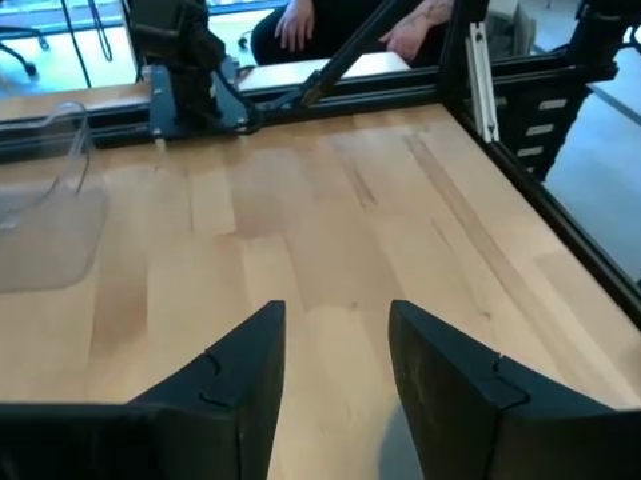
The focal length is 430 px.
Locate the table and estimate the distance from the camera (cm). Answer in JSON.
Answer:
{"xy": [298, 200], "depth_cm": 49.4}

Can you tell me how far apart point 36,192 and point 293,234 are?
310mm

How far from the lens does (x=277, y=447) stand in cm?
31.0

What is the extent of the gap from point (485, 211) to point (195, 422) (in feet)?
1.59

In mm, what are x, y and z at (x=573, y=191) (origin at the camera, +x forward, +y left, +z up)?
(1501, -859, 166)

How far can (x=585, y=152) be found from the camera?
5.412ft

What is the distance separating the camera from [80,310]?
38.6 centimetres

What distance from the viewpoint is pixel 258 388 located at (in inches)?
2.86

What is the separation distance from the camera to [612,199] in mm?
1476

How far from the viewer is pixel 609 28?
633mm

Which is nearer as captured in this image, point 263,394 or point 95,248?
point 263,394

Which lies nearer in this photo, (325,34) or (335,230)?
(335,230)

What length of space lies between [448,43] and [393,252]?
33.4cm

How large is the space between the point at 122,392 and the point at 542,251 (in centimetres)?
41.6

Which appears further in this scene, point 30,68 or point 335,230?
point 30,68

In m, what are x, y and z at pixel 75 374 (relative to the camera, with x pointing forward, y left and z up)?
(0.343, 0.201, -0.110)

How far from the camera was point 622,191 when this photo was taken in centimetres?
150.3

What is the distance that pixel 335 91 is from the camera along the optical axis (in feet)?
2.05
